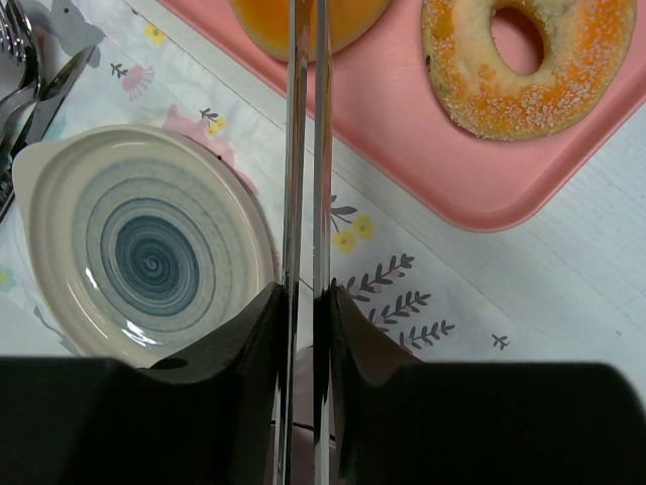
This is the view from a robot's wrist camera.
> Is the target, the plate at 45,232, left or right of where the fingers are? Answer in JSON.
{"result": "left"}
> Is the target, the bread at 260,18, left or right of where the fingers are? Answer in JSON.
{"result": "left"}
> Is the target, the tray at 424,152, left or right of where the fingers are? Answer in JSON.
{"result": "right"}
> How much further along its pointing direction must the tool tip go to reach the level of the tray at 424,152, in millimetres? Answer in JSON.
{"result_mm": 97}
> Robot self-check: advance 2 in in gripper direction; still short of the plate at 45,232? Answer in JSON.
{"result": true}
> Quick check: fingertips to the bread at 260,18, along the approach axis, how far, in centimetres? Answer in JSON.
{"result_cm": 12.2}
